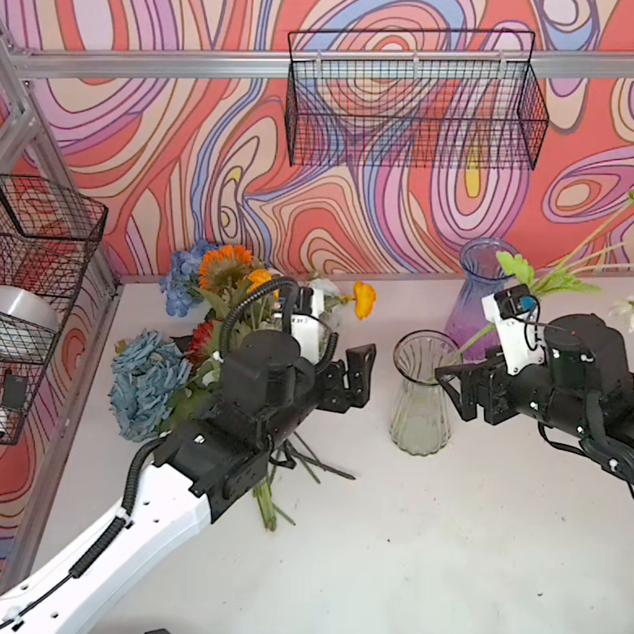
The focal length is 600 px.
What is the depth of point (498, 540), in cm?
89.2
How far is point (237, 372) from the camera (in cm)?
53.5
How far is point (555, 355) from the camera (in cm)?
56.2
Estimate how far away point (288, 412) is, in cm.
60.9
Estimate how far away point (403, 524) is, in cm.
91.3
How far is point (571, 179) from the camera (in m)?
1.124
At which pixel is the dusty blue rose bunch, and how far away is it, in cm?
(148, 375), 90.9 cm
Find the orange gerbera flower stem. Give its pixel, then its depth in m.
(219, 267), 0.995 m
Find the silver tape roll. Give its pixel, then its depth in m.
(5, 321), 0.708 m
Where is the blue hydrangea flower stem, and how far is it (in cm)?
(179, 284), 112.6 cm
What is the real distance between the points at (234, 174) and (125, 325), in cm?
36.4
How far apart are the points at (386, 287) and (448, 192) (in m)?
0.246
